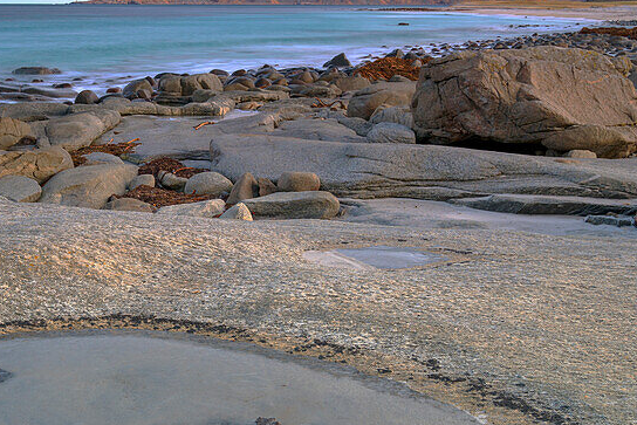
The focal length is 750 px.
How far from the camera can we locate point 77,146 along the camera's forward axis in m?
8.98

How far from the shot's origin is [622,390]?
7.50ft

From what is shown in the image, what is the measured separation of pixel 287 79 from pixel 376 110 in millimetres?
8331

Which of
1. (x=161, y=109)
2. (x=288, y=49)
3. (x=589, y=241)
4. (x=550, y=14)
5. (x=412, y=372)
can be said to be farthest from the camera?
(x=550, y=14)

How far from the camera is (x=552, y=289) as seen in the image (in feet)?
10.0

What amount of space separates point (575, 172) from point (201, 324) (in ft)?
13.6

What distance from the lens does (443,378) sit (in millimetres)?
2351

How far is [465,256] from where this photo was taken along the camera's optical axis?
3.54 meters

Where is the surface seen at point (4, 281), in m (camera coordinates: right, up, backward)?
(-1.23, -0.27, -2.80)

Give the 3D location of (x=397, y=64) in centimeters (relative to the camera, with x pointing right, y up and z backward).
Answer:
(183, 355, -1889)

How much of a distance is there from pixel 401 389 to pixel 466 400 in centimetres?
19

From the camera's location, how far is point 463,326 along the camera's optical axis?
2.68 m

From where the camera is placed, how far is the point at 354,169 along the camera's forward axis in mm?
6399

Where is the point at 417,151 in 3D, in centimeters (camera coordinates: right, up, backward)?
(81, 51, -660)

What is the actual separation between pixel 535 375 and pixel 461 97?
5.45 metres

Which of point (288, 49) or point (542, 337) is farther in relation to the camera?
point (288, 49)

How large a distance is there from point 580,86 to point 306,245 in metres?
5.02

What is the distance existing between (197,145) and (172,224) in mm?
5316

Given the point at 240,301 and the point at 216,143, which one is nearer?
the point at 240,301

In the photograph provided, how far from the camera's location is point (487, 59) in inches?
296

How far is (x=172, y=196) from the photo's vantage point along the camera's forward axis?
6.51 meters

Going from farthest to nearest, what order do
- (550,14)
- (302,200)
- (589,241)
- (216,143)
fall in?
1. (550,14)
2. (216,143)
3. (302,200)
4. (589,241)

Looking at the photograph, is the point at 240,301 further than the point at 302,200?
No
